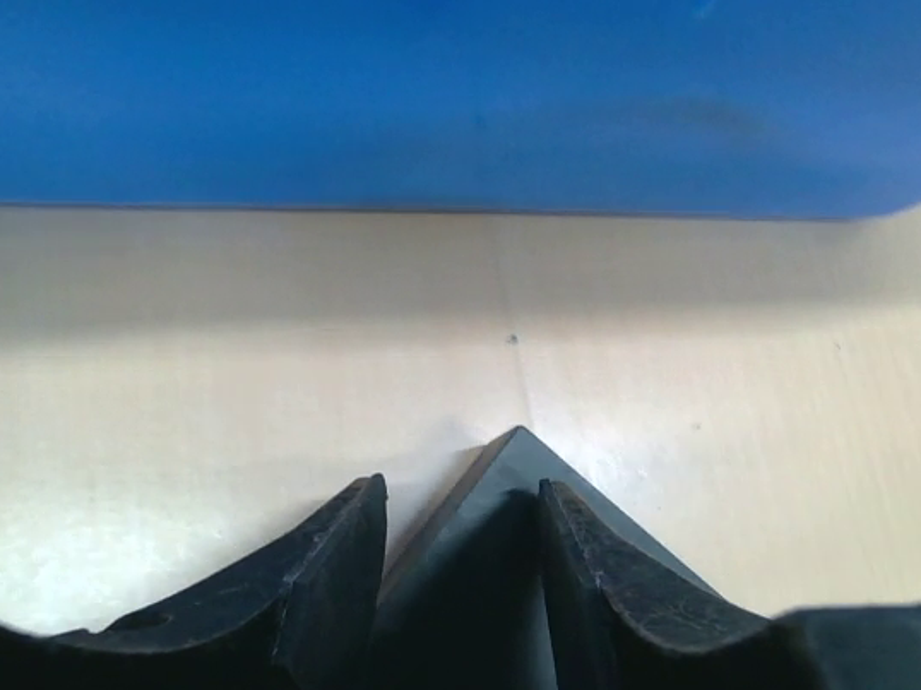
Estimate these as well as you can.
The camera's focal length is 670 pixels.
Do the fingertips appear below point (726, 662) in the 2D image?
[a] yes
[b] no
b
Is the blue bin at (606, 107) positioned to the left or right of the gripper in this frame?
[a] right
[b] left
a
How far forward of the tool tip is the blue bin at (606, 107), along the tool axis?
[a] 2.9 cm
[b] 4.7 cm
b
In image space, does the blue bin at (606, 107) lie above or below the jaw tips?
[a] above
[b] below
a
